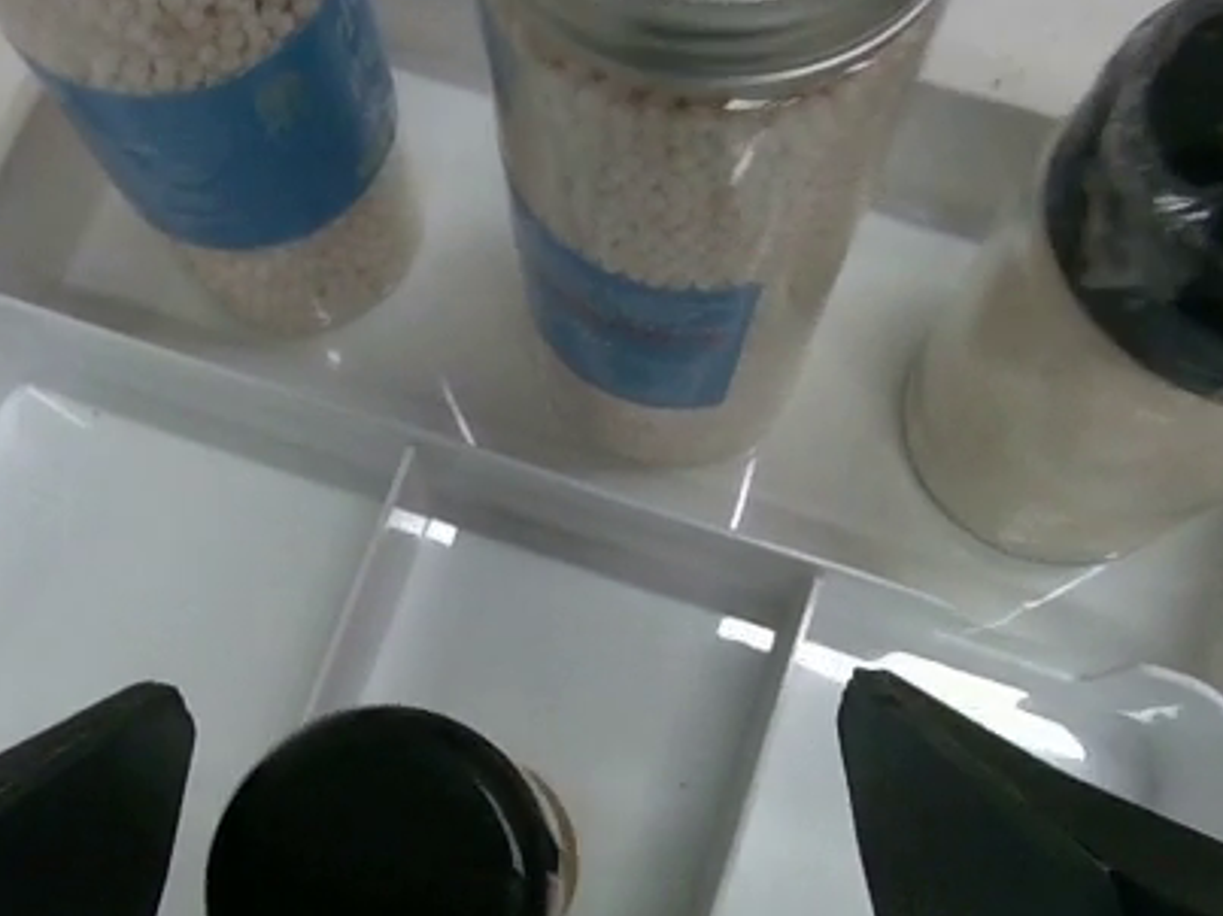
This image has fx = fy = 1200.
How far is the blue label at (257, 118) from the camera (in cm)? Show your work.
Actual size ~ 5.3 cm
Opposite edges: (110, 174), (389, 70)
Size in the image = sqrt((389 - 110)**2 + (174 - 70)**2) = 298 px
Depth = focal length * actual size / size in the image = 1200 * 5.3 / 298 = 21.3 cm
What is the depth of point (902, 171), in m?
0.262
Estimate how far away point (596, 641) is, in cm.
24.8
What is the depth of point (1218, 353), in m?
0.156
